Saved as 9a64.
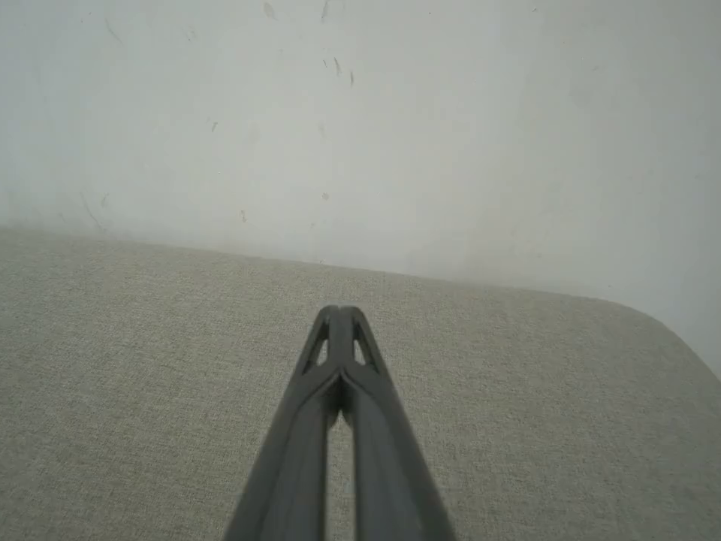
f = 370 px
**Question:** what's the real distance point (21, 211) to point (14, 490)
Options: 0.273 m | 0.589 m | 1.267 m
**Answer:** 0.589 m

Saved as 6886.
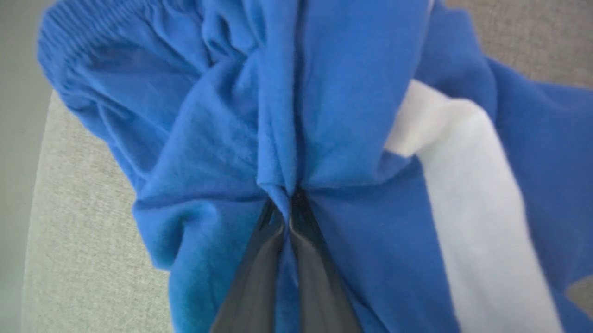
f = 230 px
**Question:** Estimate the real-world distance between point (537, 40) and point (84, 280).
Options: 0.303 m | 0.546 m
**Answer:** 0.303 m

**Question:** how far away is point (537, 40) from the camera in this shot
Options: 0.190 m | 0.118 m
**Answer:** 0.118 m

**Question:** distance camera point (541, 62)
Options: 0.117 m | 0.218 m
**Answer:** 0.117 m

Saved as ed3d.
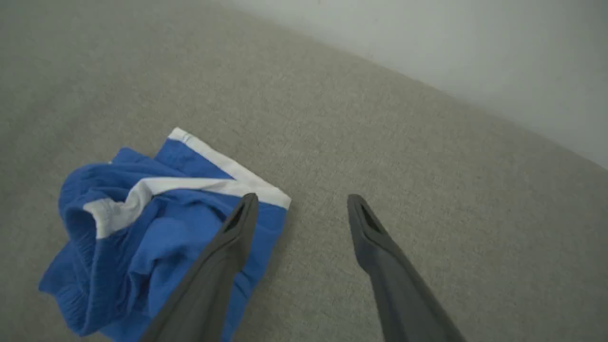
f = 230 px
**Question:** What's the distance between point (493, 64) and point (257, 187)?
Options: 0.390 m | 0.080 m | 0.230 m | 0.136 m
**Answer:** 0.390 m

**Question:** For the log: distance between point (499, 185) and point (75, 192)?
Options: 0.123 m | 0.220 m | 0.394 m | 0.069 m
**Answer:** 0.394 m

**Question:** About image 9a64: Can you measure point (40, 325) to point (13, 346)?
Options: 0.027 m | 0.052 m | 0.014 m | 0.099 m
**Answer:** 0.027 m

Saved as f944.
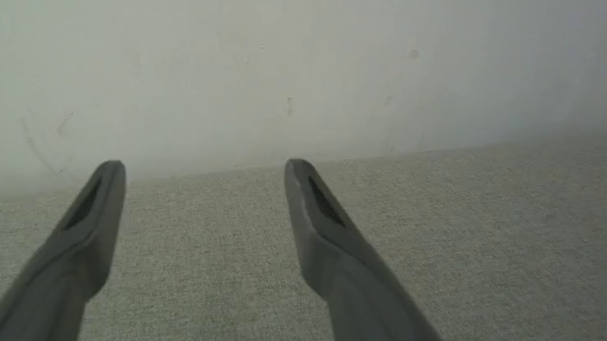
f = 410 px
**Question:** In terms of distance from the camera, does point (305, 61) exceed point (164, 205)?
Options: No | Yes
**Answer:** Yes

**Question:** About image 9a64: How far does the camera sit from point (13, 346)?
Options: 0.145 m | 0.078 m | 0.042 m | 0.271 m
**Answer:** 0.271 m

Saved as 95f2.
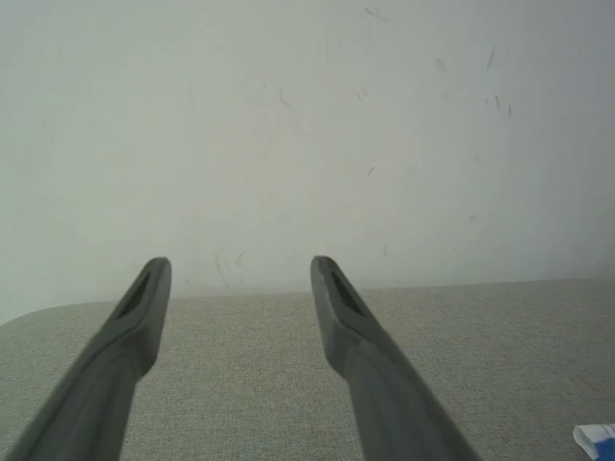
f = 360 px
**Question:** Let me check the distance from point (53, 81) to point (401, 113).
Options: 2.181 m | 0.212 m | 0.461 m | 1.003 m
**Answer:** 0.461 m

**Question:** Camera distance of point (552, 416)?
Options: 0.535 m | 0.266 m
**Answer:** 0.266 m

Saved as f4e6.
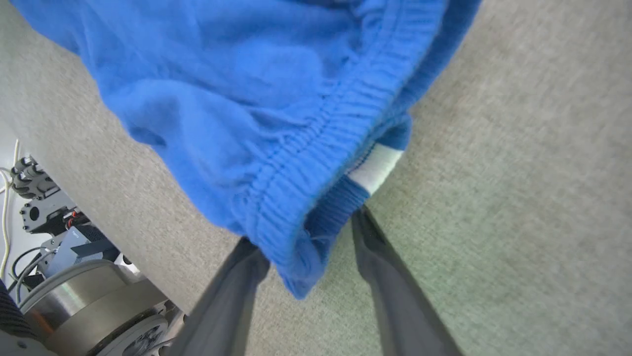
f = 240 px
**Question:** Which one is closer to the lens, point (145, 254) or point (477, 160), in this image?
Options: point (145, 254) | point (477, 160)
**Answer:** point (477, 160)

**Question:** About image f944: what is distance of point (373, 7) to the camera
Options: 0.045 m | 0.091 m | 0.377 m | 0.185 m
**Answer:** 0.377 m

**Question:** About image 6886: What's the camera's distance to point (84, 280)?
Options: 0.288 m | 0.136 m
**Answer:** 0.136 m

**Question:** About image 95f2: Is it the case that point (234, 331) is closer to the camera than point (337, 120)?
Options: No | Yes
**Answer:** Yes

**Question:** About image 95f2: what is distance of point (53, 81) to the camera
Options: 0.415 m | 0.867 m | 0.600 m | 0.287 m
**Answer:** 0.415 m

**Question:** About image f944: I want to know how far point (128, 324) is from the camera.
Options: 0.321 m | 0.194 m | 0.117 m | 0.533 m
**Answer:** 0.194 m

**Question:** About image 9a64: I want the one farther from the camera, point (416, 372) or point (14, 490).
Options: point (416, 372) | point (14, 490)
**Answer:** point (416, 372)

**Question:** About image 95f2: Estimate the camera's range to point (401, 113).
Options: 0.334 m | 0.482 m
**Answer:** 0.482 m

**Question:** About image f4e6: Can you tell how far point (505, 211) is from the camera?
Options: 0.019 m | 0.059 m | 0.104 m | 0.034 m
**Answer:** 0.104 m

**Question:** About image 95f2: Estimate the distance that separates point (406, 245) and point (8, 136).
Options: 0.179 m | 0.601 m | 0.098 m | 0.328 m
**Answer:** 0.601 m

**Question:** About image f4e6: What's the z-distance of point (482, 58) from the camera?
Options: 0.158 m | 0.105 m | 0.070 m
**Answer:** 0.105 m

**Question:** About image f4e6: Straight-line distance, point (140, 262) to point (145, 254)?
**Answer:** 0.008 m.

